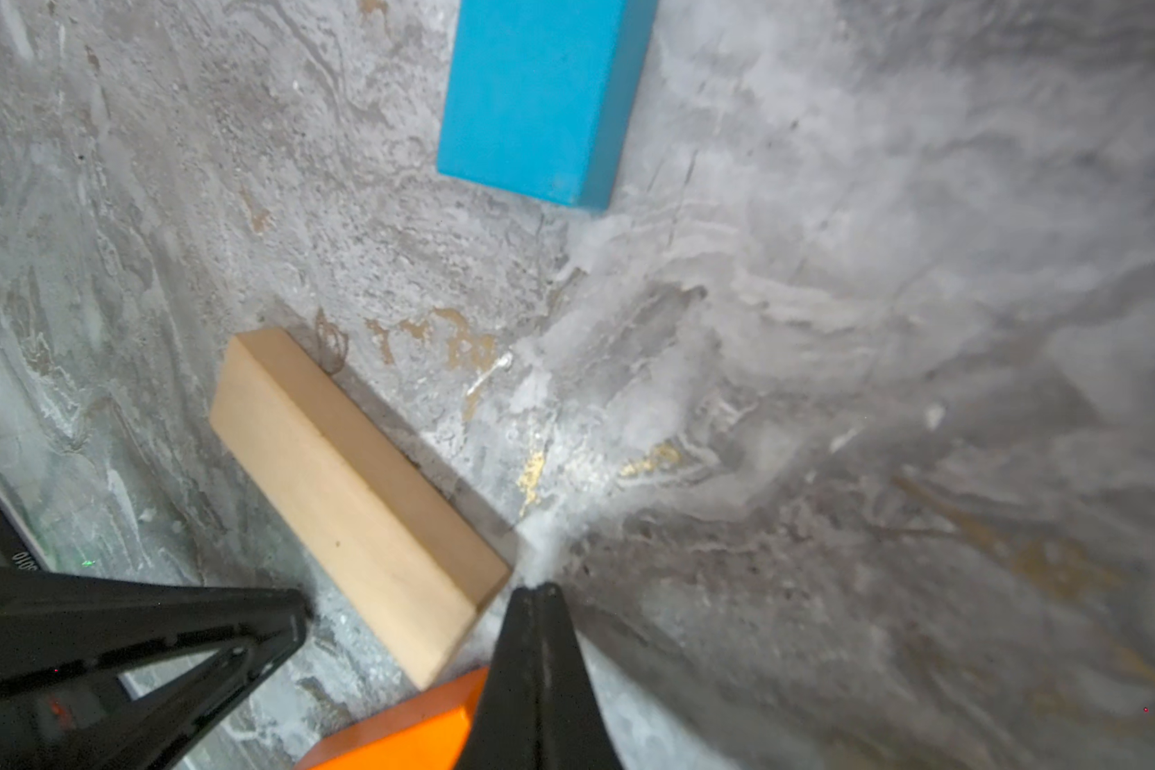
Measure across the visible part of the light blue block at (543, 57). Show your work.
Real size ≈ 3.1 cm
Opposite edges: (456, 42), (639, 74)
Size in the image = √((639 − 456)² + (74 − 42)²) = 186 px
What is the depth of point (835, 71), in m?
0.07
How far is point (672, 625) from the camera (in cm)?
9.0
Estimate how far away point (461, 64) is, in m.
0.08
